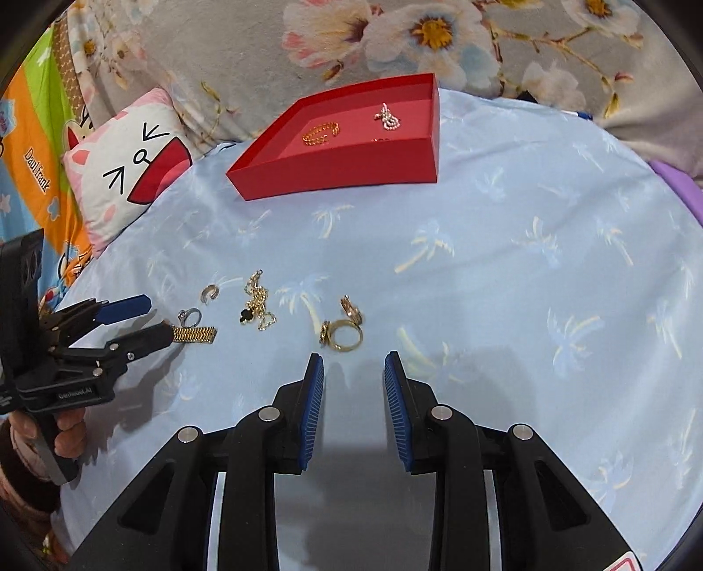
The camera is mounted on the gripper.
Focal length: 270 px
Prompt: How far away from the viewer does the spot at (304, 112) sit?
Options: 40.5 cm | 9.3 cm | 19.4 cm | 4.4 cm
Response: 40.5 cm

Prompt: Is it the spot at (431, 485) or the spot at (399, 165) that's closer to the camera?
Options: the spot at (431, 485) | the spot at (399, 165)
Response: the spot at (431, 485)

Prompt: Which one is more distant from the lens: the spot at (205, 191) or the spot at (418, 283)?
Options: the spot at (205, 191) | the spot at (418, 283)
Response: the spot at (205, 191)

Prompt: In the actual world, the spot at (278, 133) is how far from the spot at (399, 165)?
Options: 24.3 cm | 140.7 cm | 78.4 cm | 43.7 cm
Response: 24.3 cm

Prompt: 80 cm — is the spot at (278, 133) closer than that to the camera?
Options: Yes | No
Response: Yes

Prompt: The spot at (323, 173) — depth?
Options: 25.4 cm | 37.0 cm
Response: 25.4 cm

Prompt: What is the true 3D distance from the spot at (304, 112) to the spot at (431, 485)?
Options: 53.1 cm | 76.6 cm
Response: 53.1 cm

